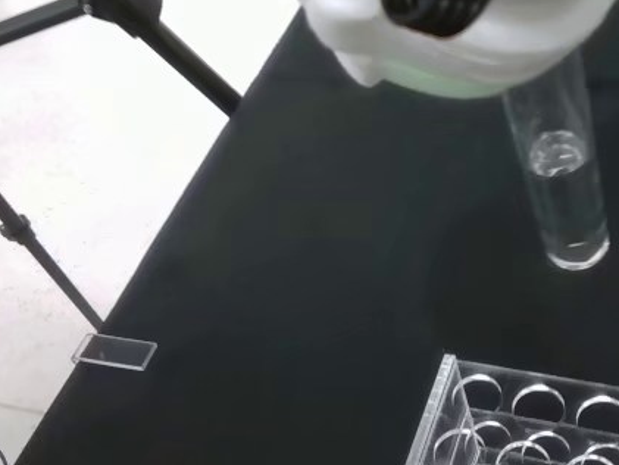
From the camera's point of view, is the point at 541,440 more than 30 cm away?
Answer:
Yes.
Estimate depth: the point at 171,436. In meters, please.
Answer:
Approximately 0.494 m.
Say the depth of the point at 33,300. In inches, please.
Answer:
Approximately 74.4 in.
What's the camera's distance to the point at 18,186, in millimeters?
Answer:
Approximately 2089 mm.
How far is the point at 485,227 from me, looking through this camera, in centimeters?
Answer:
Approximately 54.2 cm.
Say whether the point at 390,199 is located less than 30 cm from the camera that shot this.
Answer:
No.
